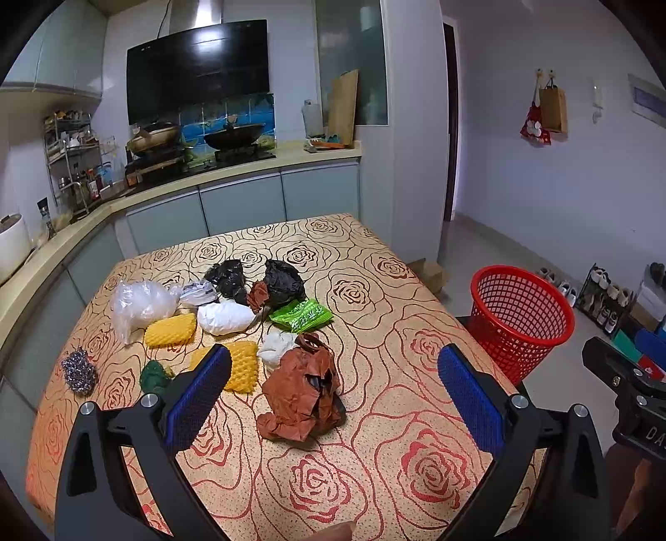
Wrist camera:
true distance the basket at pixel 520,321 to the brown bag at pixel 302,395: 48 cm.
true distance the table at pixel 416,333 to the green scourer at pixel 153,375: 30 cm.
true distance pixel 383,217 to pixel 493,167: 147 cm.
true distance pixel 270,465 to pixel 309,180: 110 cm.
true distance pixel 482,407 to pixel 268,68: 163 cm.
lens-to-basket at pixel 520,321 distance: 42 cm.
